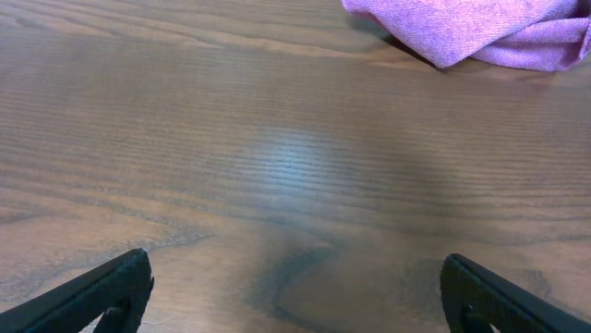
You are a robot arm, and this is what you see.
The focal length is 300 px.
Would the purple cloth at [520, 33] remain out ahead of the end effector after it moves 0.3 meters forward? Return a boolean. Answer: false
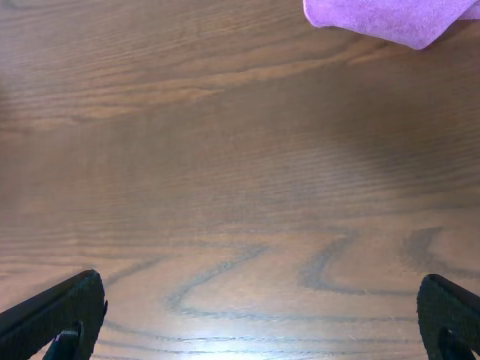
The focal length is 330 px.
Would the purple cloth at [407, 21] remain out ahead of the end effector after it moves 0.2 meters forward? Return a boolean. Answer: true
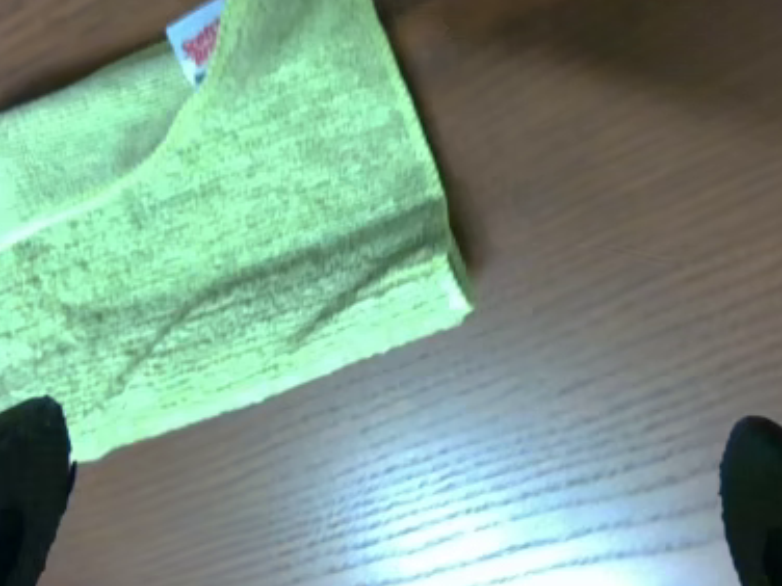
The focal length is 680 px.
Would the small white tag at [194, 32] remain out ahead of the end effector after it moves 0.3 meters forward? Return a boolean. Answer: false
